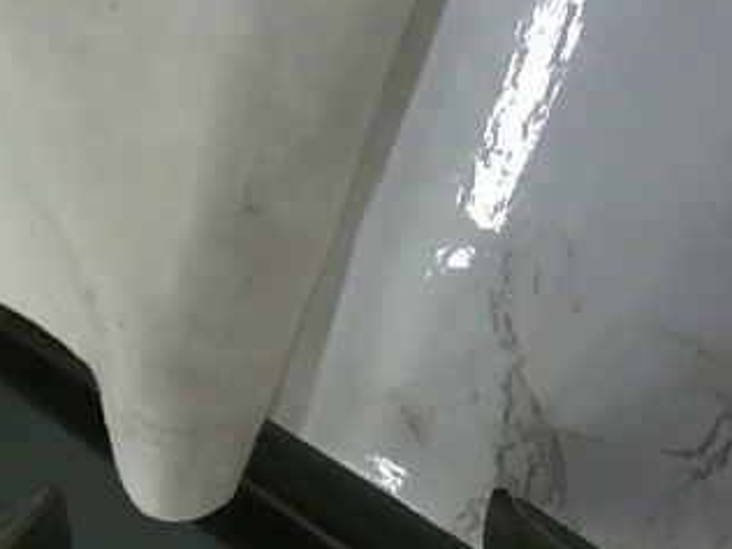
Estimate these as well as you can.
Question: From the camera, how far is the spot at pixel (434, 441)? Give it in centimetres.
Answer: 15.8 cm

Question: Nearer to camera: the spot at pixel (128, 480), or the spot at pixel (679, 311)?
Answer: the spot at pixel (679, 311)

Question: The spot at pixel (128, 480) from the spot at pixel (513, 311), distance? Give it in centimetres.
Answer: 7.8 cm

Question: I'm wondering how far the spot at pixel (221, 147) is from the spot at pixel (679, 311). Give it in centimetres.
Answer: 7.2 cm

